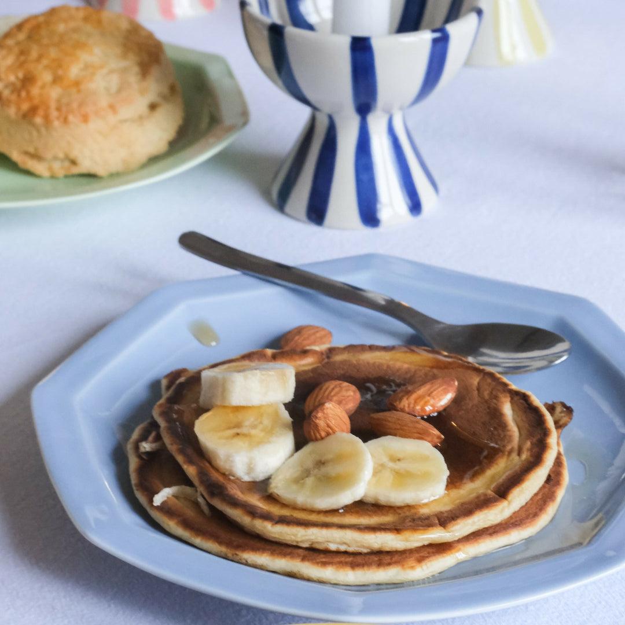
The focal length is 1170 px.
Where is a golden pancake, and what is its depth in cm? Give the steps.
Location: (319, 561)
Edge pixels: (140, 501), (534, 532)
Size in pixels = √((534 − 140)² + (532 − 501)²) = 395 px
Actual size ≈ 10.7 cm
Distance from the camera = focal length × actual size / size in pixels = 1170 × 10.7 / 395 = 31.7 cm
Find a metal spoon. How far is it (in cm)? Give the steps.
Location: (438, 335)
Edge pixels: (179, 241), (560, 360)
Size in pixels = √((560 − 179)² + (360 − 241)²) = 399 px
Actual size ≈ 13.9 cm
Distance from the camera = focal length × actual size / size in pixels = 1170 × 13.9 / 399 = 40.8 cm
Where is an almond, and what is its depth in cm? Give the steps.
Location: (424, 397)
Edge pixels: (387, 405), (458, 388)
Size in pixels = √((458 − 387)² + (405 − 388)²) = 73 px
Actual size ≈ 2.2 cm
Distance from the camera = focal length × actual size / size in pixels = 1170 × 2.2 / 73 = 35.3 cm
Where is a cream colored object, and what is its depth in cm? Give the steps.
Location: (324, 474)
Edge pixels: (271, 493), (370, 457)
Size in pixels = √((370 − 271)² + (493 − 457)²) = 105 px
Actual size ≈ 3.0 cm
Distance from the camera = focal length × actual size / size in pixels = 1170 × 3.0 / 105 = 33.4 cm
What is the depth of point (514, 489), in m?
0.33
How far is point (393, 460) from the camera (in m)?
0.33
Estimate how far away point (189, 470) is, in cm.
33.8
